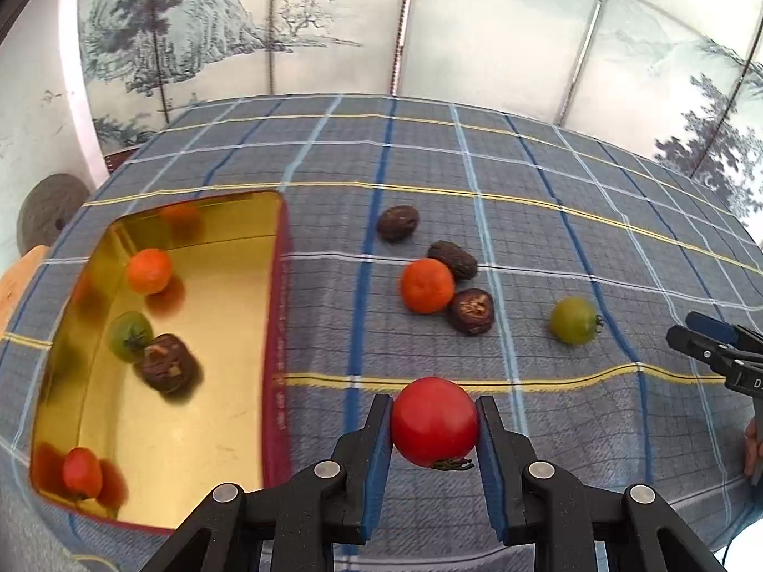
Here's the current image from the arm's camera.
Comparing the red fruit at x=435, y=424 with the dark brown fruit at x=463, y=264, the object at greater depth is the dark brown fruit.
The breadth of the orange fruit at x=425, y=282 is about 4cm.
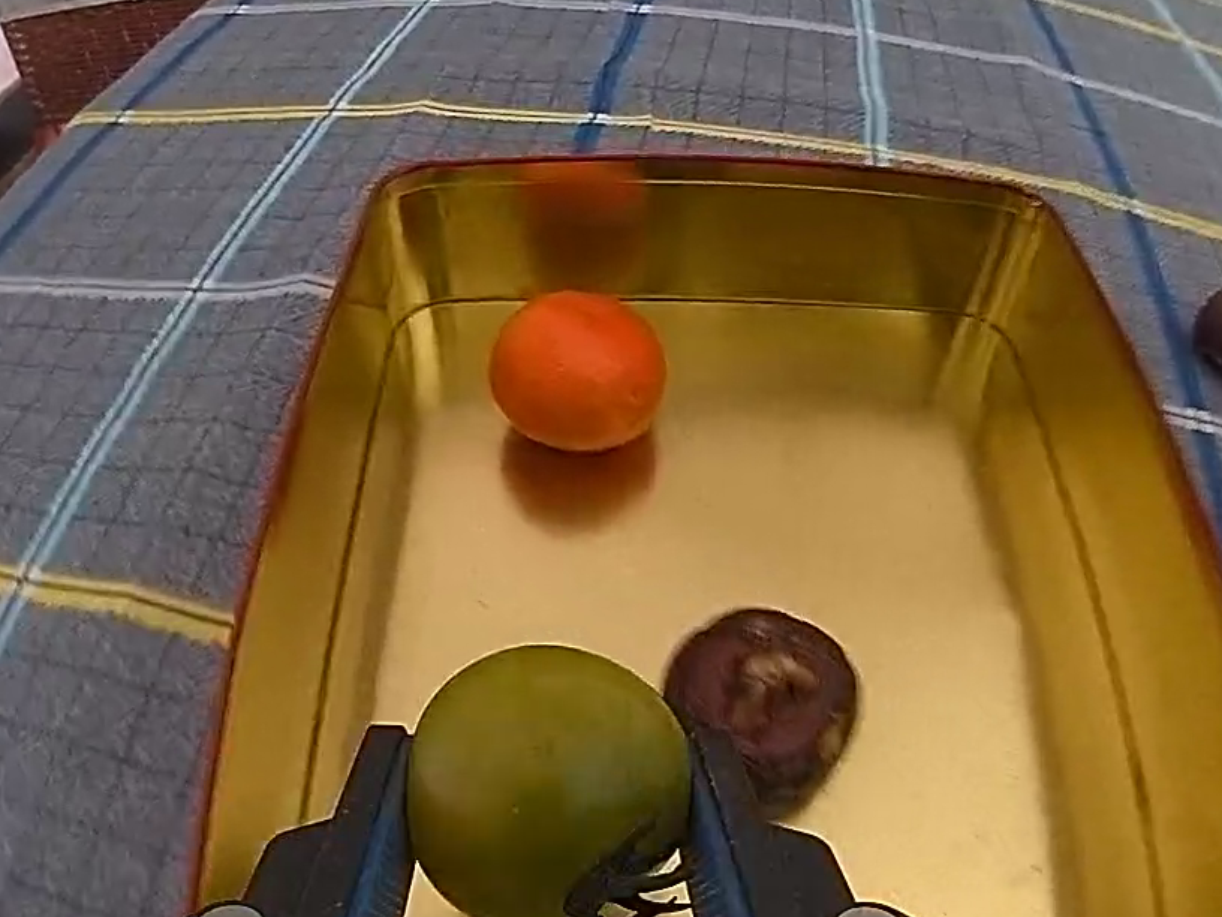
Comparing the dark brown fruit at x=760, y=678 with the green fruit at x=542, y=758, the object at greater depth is the dark brown fruit.
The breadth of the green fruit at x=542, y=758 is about 4cm.
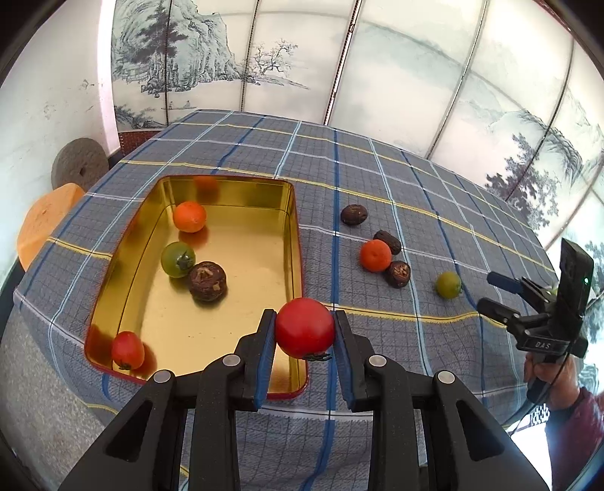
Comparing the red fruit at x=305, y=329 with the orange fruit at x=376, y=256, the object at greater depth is the orange fruit.
